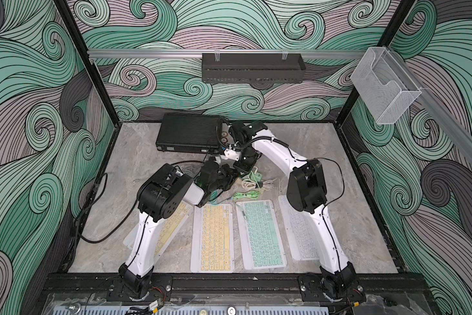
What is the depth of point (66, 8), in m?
0.83
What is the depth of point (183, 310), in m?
0.71
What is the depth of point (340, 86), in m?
1.12
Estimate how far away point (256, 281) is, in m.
0.77
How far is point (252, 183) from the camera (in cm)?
92.0
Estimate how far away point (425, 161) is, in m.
0.77
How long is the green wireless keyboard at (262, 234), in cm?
24.3
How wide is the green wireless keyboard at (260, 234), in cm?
14.8
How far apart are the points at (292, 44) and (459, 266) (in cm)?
88.9
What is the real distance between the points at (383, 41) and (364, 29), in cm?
9.4
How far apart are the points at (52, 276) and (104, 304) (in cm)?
22.3
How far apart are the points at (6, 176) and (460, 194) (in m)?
1.25
